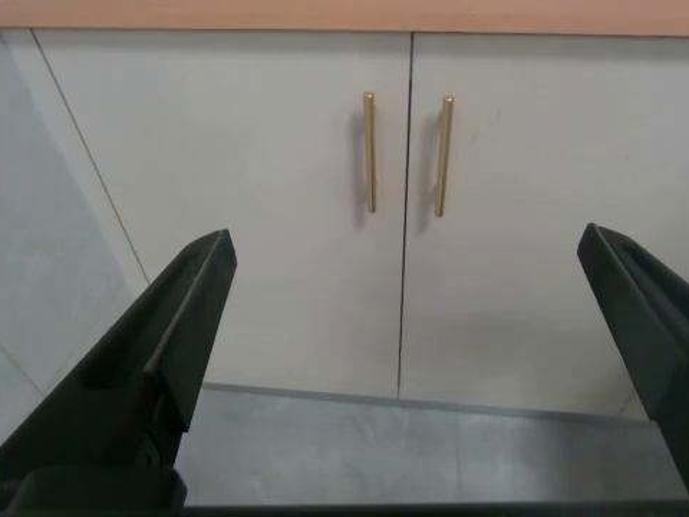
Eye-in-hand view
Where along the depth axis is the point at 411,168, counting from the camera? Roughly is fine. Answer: 55 cm
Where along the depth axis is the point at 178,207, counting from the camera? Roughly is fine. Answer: 65 cm
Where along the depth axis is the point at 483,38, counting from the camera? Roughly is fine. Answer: 44 cm
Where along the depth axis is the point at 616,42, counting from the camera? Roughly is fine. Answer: 42 cm
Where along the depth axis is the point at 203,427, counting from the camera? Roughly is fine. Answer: 97 cm
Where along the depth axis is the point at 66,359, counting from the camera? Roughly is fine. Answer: 66 cm
